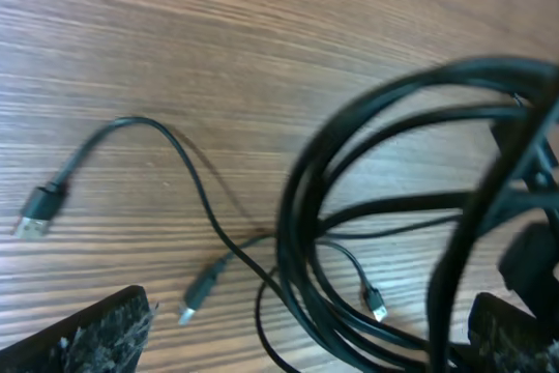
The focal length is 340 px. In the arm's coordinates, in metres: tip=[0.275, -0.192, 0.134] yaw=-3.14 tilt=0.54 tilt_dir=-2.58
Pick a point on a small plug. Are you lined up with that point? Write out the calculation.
Small plug: pixel (46, 201)
Spot straight below the gripper: (213, 201)
Offset right in the image ~ -0.088 m
Offset up in the image ~ 0.010 m
Image right, in the arm's axes = (cos(yaw), sin(yaw)) = (cos(-3.14), sin(-3.14)) = (-1.000, -0.002)
Image up, in the arm's axes = (-sin(yaw), cos(yaw)) = (0.002, -1.000)
Move = offset right * image right + offset up * image up = -0.088 * (-1.000, -0.002) + 0.010 * (0.002, -1.000) = (0.088, -0.010) m
New position = tip + move = (0.275, -0.192) + (0.088, -0.010) = (0.363, -0.202) m
Length of the move = sqrt(0.088**2 + (-0.010)**2) = 0.089 m
Lined up (within 0.02 m)? 0.089 >= 0.02, so no
